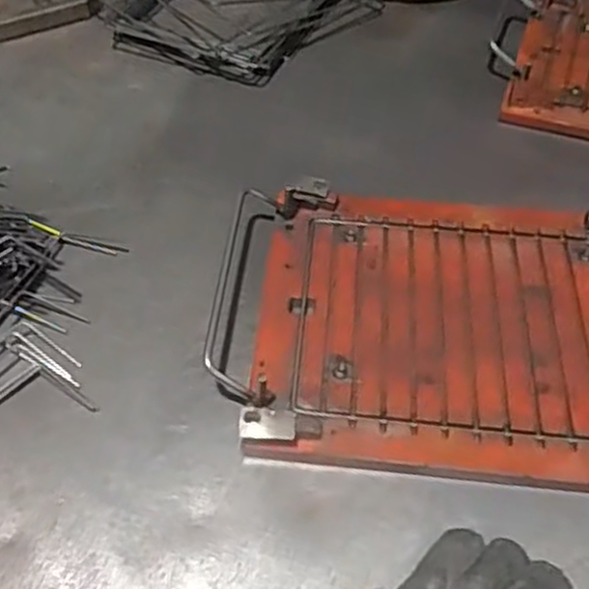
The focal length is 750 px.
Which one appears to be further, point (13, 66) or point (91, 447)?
point (13, 66)

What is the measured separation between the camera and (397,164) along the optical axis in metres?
0.704

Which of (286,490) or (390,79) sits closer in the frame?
(286,490)

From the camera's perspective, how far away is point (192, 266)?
60.3 centimetres

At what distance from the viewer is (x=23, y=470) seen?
49.3 centimetres

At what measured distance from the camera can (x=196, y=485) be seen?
1.611 feet

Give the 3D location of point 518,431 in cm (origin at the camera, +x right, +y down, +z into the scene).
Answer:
(14.6, 8.9, 50.6)

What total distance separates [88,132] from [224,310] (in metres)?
0.262

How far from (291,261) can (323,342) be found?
0.266 ft

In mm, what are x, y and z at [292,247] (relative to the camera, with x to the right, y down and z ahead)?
(-2, -38, 606)

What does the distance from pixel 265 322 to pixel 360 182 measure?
19.5 centimetres

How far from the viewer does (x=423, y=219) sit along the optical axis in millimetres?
626

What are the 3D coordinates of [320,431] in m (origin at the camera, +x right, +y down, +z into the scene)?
(0.016, 0.090, 0.501)

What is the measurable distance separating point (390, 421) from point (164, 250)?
0.236 meters

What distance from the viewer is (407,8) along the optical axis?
862 mm

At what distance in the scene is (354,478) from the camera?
495 mm

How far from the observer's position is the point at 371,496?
0.489 m

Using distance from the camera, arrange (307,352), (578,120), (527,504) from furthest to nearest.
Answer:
(578,120), (307,352), (527,504)

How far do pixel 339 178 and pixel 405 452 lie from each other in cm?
28.6

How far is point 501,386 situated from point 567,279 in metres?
0.117

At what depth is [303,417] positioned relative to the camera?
0.503 meters

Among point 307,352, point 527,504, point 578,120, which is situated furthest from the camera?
point 578,120
